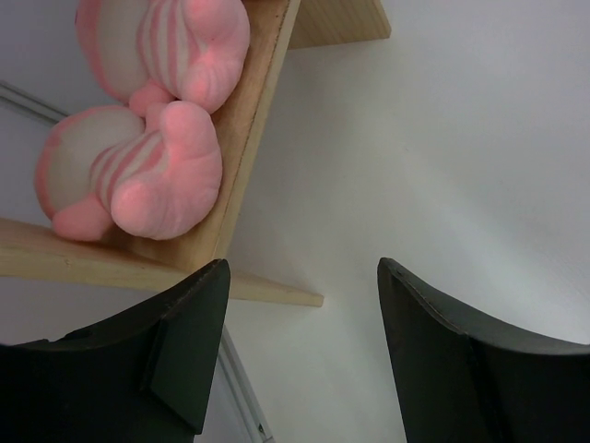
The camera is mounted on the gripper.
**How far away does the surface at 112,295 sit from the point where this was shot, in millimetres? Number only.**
497

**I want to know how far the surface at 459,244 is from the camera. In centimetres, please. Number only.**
39.6

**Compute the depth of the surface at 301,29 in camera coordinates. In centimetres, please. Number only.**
53.5

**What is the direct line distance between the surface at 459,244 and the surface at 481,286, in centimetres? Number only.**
5.0

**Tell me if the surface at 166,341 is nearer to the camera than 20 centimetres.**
Yep.

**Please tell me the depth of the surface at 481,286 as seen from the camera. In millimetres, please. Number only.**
376

